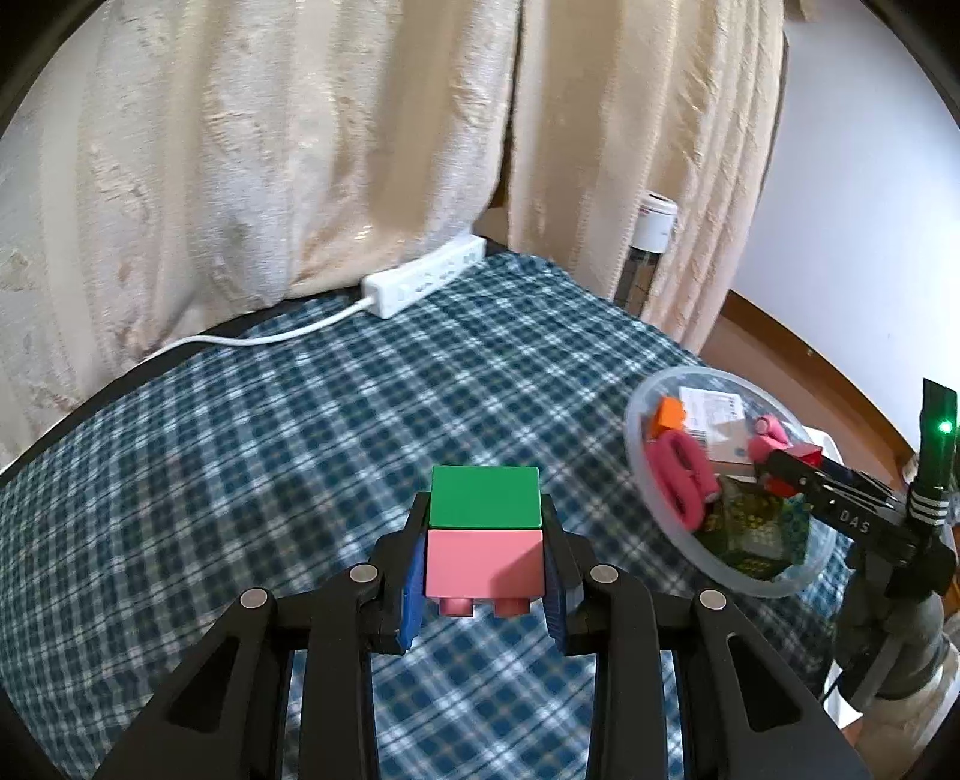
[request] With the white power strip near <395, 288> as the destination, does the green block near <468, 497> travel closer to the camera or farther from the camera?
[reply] farther
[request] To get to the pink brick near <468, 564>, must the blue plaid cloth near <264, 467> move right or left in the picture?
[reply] right
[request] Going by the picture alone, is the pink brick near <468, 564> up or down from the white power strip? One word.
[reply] down
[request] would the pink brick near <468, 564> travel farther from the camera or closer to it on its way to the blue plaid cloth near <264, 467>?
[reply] farther
